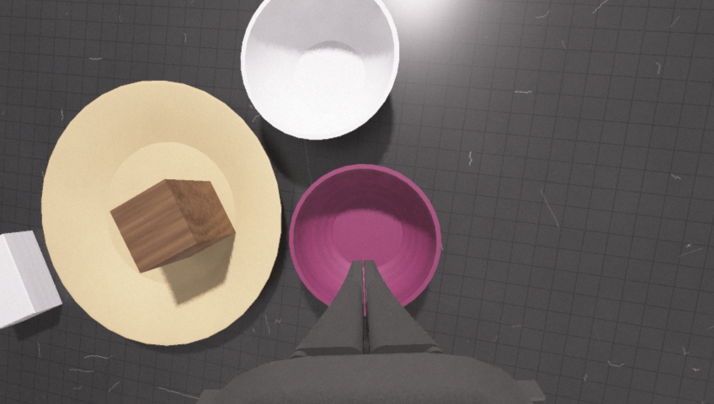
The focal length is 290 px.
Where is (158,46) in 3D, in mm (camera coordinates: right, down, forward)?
(-173, -136, 250)

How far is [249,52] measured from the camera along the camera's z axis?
20.3 cm

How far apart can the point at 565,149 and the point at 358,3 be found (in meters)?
0.183

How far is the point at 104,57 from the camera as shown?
0.845ft

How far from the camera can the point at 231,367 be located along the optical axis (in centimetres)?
25.5

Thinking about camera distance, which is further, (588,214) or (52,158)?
(52,158)

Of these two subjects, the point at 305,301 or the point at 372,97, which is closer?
the point at 372,97

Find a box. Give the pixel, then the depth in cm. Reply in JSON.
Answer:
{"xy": [23, 279], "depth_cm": 25.5}

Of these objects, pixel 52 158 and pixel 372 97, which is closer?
pixel 372 97

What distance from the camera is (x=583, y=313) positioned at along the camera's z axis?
0.707 feet

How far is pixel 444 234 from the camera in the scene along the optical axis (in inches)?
8.90

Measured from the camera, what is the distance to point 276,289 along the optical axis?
9.69 inches

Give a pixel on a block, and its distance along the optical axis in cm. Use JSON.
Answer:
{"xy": [172, 222], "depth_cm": 19.6}

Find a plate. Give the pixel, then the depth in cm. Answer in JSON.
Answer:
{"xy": [134, 160], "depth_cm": 25.4}

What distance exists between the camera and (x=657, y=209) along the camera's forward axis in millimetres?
206

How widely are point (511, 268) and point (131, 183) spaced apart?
32.8 cm

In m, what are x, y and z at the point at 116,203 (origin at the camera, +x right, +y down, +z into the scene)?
(-0.216, 0.001, 0.258)

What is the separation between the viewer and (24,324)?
0.281m

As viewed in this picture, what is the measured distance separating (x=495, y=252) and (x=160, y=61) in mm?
324

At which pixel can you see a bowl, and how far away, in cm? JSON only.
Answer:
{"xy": [364, 231], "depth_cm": 23.0}
